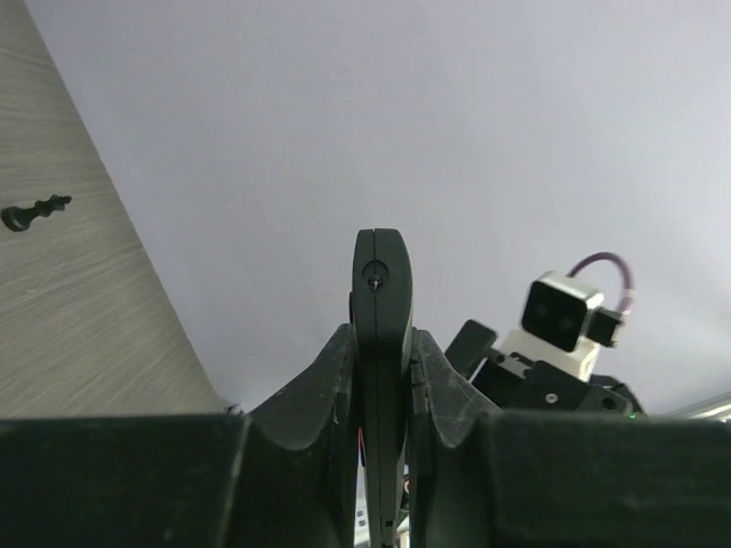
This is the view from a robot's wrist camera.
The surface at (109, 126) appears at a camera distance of 0.707 meters.
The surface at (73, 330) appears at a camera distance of 0.529 meters.
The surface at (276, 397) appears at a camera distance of 0.090 meters.
